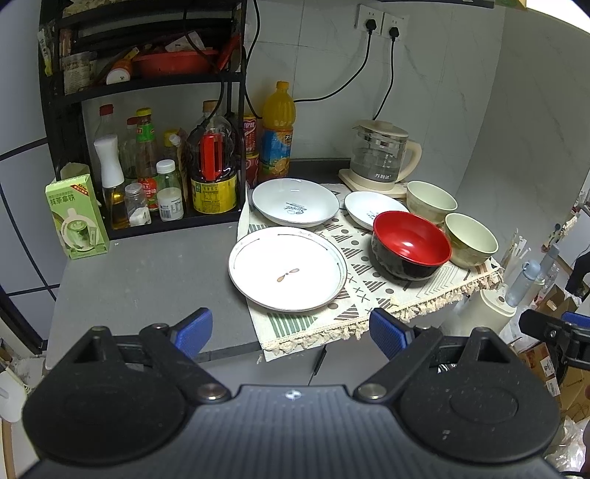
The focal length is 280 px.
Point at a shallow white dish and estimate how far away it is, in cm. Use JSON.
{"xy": [295, 202], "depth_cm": 68.7}
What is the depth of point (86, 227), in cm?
42.7
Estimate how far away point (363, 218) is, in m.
0.66
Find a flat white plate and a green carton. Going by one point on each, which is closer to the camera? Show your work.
Flat white plate: pixel (288, 269), depth ≈ 49.6 cm
Green carton: pixel (77, 217), depth ≈ 40.6 cm
Depths: 40.6 < 49.6
Closer: green carton
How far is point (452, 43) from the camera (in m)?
0.68
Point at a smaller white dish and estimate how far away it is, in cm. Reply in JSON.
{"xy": [369, 208], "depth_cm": 70.4}
